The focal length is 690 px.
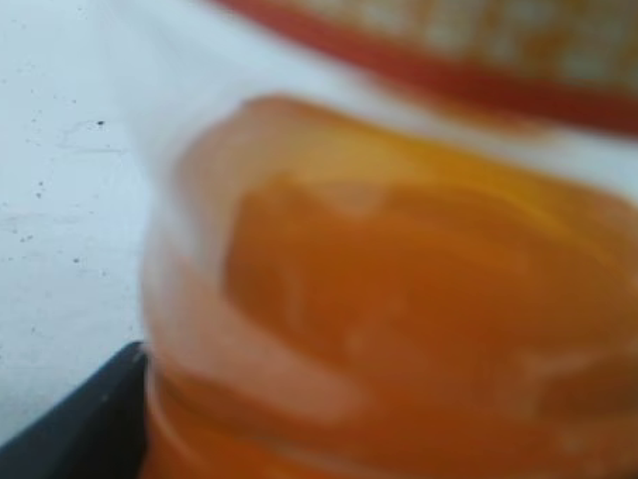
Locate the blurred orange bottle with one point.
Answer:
[437,319]

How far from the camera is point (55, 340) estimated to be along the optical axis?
0.190 meters

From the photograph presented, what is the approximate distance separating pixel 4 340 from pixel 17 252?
1.28 inches

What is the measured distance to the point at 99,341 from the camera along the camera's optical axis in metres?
0.191

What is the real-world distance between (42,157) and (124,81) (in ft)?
0.166

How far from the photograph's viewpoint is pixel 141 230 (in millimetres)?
226

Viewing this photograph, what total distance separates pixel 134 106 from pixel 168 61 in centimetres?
3.4

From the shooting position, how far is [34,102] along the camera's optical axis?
0.263 meters

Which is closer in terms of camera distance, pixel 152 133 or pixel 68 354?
pixel 68 354

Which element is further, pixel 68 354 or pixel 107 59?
pixel 107 59

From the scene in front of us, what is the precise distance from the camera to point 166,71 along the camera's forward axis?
280 mm

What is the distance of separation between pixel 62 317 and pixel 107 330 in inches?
0.52

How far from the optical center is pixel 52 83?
273 mm

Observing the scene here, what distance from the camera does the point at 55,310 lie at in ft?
0.645

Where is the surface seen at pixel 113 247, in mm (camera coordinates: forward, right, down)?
(217, -64, 2)

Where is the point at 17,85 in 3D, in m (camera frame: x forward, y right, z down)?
(0.268, -0.116, -0.060)

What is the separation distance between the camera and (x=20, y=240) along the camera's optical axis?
213mm
